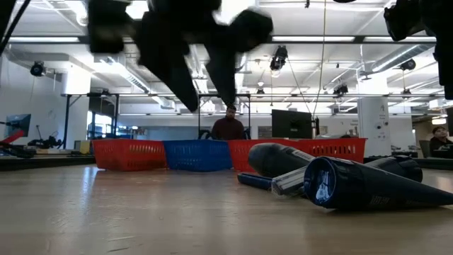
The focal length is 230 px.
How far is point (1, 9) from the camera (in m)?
0.37
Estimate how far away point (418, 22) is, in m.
0.32
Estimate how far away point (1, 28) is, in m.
0.37
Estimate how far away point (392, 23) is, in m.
0.32
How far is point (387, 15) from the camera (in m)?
0.32
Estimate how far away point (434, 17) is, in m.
0.25
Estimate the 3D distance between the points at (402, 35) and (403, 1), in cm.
6.0
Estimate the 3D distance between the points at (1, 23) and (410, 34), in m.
0.64
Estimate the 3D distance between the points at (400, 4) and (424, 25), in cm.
5.4
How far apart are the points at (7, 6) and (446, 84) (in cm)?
62.6
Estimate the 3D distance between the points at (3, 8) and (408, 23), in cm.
60.8
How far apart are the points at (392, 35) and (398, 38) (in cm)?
2.0
